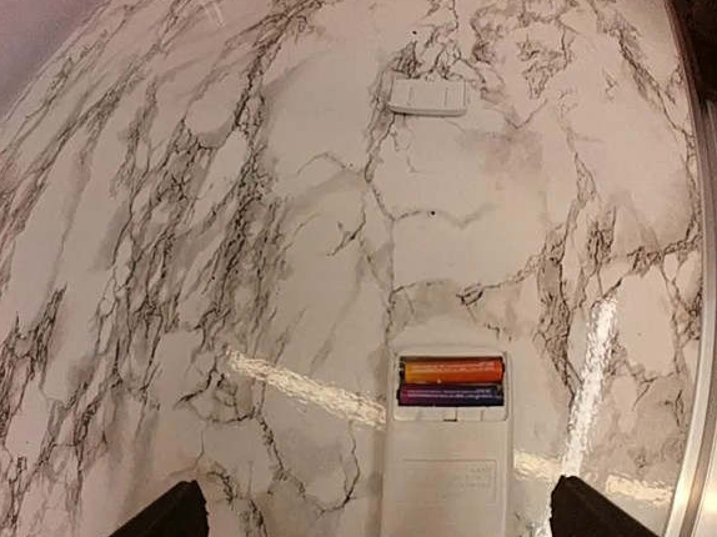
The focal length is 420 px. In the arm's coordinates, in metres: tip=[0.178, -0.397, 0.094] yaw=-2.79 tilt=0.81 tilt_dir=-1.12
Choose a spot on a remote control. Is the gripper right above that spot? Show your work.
Remote control: pixel (447, 506)
Spot straight below the gripper: (398, 487)
Offset right in the image ≈ 0.020 m
Offset up in the image ≈ -0.009 m
Image right, in the arm's axes = (cos(yaw), sin(yaw)) = (cos(-2.79), sin(-2.79)) = (-0.939, -0.344)
Image up, in the arm's axes = (-sin(yaw), cos(yaw)) = (0.344, -0.939)
Move = offset right * image right + offset up * image up = 0.020 * (-0.939, -0.344) + (-0.009) * (0.344, -0.939) = (-0.022, 0.002) m
Target = tip + move = (0.178, -0.397) + (-0.022, 0.002) = (0.156, -0.395) m
Distance to move = sqrt((-0.022)^2 + 0.002^2) = 0.022 m
Lined up (within 0.02 m)? 0.022 >= 0.02, so no
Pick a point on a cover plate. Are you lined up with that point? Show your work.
Cover plate: pixel (427, 96)
Spot straight below the gripper: (398, 487)
Offset right in the image ≈ 0.028 m
Offset up in the image ≈ 0.224 m
Image right, in the arm's axes = (cos(yaw), sin(yaw)) = (cos(-2.79), sin(-2.79)) = (-0.939, -0.344)
Image up, in the arm's axes = (-sin(yaw), cos(yaw)) = (0.344, -0.939)
Move = offset right * image right + offset up * image up = 0.028 * (-0.939, -0.344) + 0.224 * (0.344, -0.939) = (0.051, -0.220) m
Target = tip + move = (0.178, -0.397) + (0.051, -0.220) = (0.229, -0.617) m
Distance to move = sqrt(0.051^2 + (-0.220)^2) = 0.226 m
Lined up (within 0.02 m)? 0.226 >= 0.02, so no
